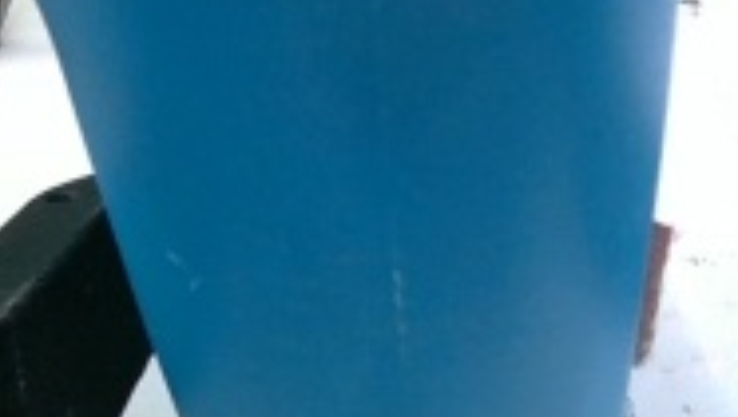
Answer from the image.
<question>dist the point at x=93, y=311 to the point at x=700, y=81?
A: 238 millimeters B: 373 millimeters</question>
<answer>A</answer>
<question>dist the point at x=85, y=355 to the point at x=724, y=140?
A: 777 millimeters B: 217 millimeters C: 1470 millimeters D: 411 millimeters</question>
<answer>B</answer>
<question>dist the point at x=295, y=256 to the point at x=589, y=279? Use millimeters.</question>
<answer>17 millimeters</answer>
